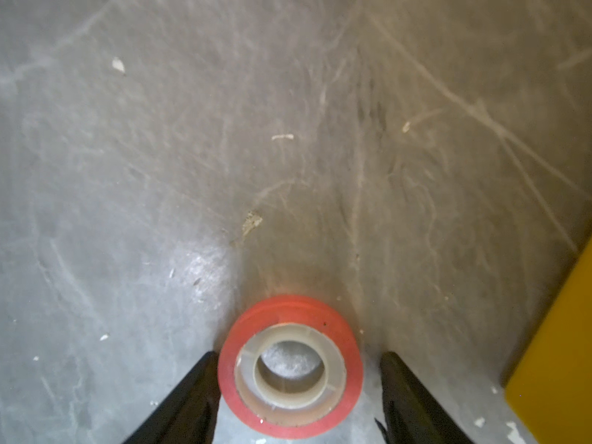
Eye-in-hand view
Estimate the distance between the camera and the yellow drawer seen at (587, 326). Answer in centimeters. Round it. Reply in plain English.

Along the camera's viewing axis, the yellow drawer seen at (587, 326) is 8 cm out.

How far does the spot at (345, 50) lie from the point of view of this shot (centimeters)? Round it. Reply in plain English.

Seen from the camera, the spot at (345, 50) lies at a depth of 7 cm.

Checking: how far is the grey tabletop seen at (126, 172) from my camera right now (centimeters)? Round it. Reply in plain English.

The grey tabletop seen at (126, 172) has a depth from the camera of 8 cm.

